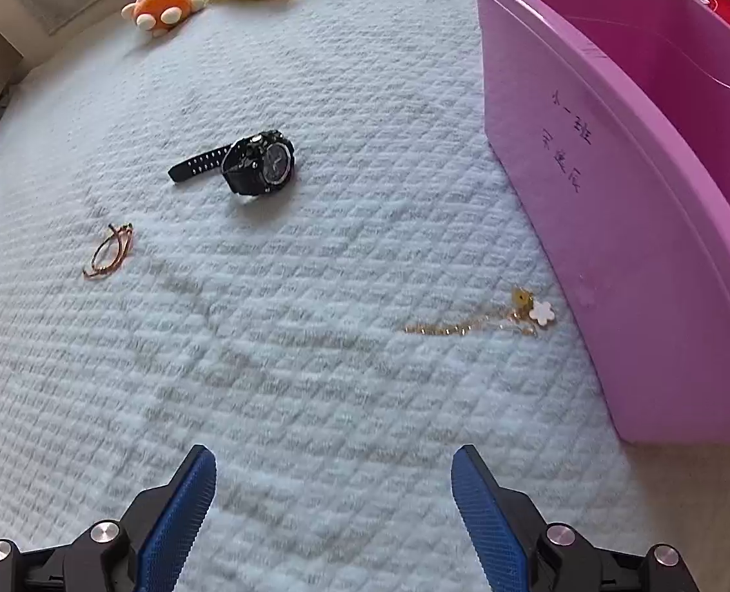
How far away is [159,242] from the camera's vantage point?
1.103 feet

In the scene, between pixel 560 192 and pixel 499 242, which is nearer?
pixel 560 192

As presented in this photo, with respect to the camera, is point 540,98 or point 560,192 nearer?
point 540,98

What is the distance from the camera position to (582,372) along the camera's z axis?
247 millimetres

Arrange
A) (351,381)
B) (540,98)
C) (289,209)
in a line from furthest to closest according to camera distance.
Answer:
1. (289,209)
2. (351,381)
3. (540,98)

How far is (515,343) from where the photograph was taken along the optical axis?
262mm

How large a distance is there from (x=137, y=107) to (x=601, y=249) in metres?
0.567

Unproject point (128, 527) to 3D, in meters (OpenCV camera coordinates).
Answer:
(-0.054, 0.051, 0.067)

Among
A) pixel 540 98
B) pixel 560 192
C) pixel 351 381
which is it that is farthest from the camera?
pixel 351 381

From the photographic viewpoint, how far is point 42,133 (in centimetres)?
50.9

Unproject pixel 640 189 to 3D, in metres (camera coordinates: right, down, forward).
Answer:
(0.117, -0.051, 0.136)

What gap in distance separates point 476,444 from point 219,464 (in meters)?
0.181

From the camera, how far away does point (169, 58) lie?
0.493m

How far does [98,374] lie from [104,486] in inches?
4.07

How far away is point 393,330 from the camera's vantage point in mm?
276

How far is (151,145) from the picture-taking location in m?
0.406

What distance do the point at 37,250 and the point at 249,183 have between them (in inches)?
12.79

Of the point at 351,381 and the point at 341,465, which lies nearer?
the point at 341,465

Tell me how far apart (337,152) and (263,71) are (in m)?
0.191

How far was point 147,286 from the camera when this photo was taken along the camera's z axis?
0.323m

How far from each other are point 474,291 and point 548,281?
0.196 ft

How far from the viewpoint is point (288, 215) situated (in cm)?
32.7

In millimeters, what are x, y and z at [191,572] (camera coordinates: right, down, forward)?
(-129, 203, 221)
